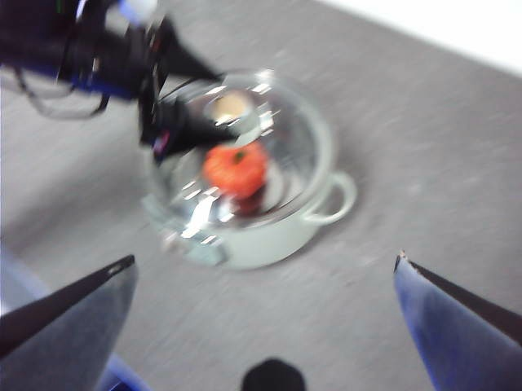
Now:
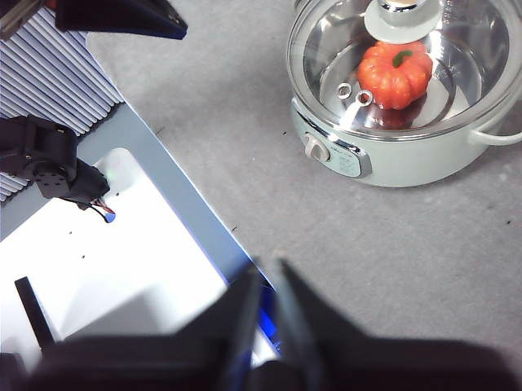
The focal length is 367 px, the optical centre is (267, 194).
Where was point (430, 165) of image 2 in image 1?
[277, 246]
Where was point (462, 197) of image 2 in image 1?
[310, 268]
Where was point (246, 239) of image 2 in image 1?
hidden
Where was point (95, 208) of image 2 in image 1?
out of view
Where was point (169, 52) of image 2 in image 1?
[6, 154]
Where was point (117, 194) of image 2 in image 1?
out of view
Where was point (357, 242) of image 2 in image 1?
[227, 328]
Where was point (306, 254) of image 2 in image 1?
[177, 353]
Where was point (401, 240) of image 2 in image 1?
[267, 318]
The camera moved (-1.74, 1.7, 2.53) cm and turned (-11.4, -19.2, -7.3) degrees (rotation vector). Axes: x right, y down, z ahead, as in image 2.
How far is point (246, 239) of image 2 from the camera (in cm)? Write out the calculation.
In image 1: hidden, so can't triangulate
Depth by eye ≈ 49.5 cm
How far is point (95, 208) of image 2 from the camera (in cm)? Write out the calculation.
In image 1: out of view, so can't triangulate
Depth by eye ≈ 57.2 cm
